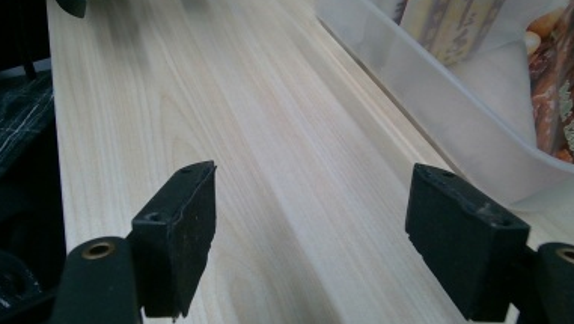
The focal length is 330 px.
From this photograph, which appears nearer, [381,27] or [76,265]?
[76,265]

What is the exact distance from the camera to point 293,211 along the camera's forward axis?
17.0cm

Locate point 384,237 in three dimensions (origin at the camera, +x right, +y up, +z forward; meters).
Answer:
(0.048, -0.037, 0.162)

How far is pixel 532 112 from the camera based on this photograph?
20.1cm

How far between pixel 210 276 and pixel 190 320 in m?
0.020

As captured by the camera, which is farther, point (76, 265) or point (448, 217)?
point (448, 217)

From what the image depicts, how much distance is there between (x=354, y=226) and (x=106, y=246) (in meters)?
0.123

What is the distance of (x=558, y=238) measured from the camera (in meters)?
0.161

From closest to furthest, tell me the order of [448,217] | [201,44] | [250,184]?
[448,217]
[250,184]
[201,44]

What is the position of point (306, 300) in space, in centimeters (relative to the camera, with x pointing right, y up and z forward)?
(0.9, -6.1, 14.6)

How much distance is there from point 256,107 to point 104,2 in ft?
0.661

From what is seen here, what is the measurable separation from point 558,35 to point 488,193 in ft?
0.383

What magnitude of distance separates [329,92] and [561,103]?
122mm

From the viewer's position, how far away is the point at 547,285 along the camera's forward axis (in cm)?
5.9

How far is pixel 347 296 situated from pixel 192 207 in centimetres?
9.8

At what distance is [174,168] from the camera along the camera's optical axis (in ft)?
0.615

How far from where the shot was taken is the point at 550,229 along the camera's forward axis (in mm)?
163

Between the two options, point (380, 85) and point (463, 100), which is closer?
point (463, 100)

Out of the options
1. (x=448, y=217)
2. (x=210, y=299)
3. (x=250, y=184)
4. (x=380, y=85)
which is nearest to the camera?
(x=448, y=217)

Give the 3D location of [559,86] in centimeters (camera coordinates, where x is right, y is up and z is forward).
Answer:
(14.2, 3.9, 17.2)

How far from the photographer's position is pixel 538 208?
0.163m

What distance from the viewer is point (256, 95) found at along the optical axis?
21.9cm

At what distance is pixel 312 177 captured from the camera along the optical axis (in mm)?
182
